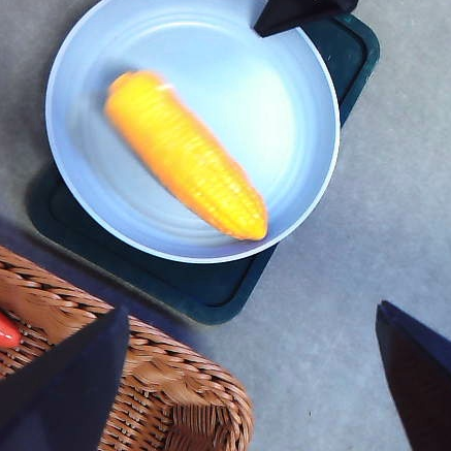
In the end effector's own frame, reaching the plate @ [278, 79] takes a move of 1.7 cm to the right, 3.4 cm up and 27.1 cm forward.
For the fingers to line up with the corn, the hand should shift 4.6 cm to the left.
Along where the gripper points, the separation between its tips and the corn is 19.4 cm.
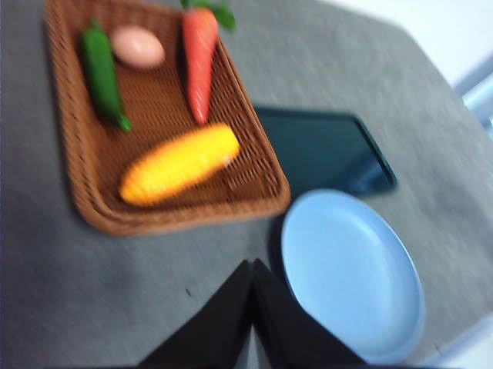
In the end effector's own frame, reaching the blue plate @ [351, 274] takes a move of 11.9 cm to the right, 17.9 cm down and 25.5 cm forward.
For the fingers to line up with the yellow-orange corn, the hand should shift 6.8 cm to the left.
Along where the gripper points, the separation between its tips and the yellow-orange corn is 19.9 cm.
